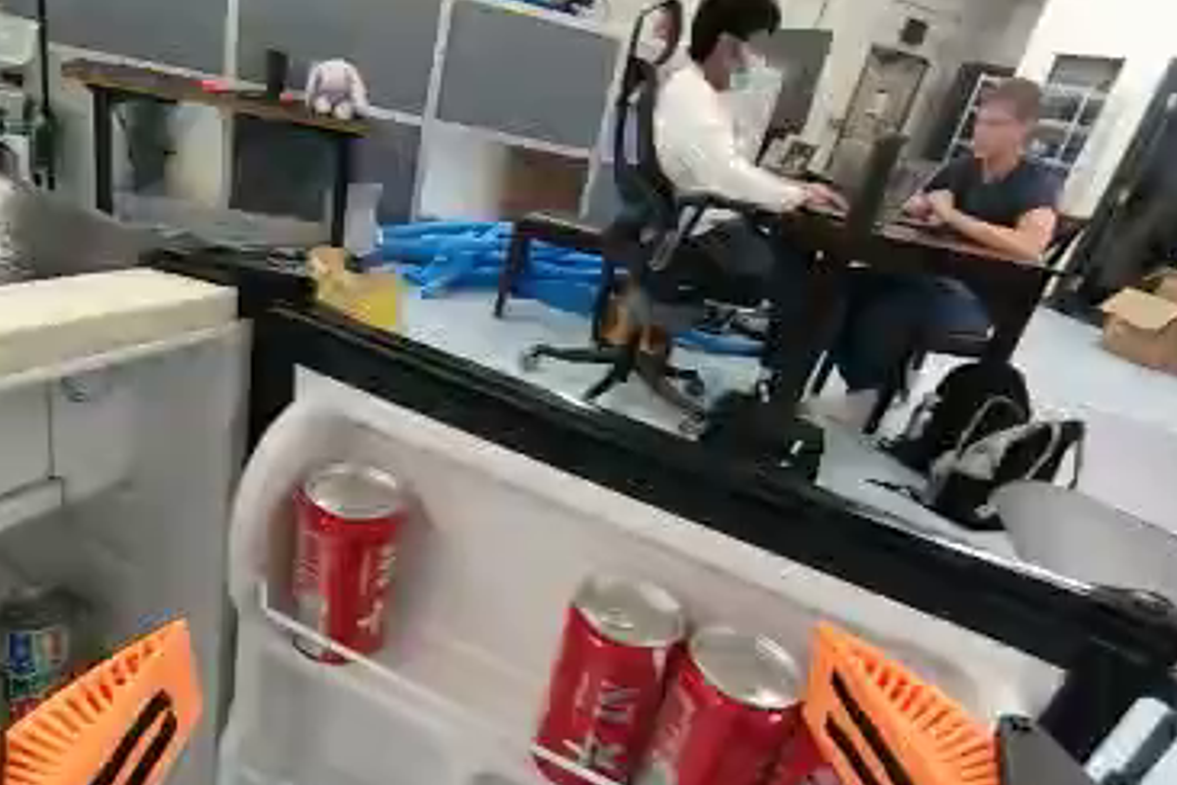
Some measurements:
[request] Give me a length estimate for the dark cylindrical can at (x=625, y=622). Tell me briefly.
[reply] around 92 millimetres
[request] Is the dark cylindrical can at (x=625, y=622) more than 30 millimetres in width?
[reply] Yep.
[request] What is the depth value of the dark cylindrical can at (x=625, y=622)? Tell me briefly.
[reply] 367 millimetres or so.
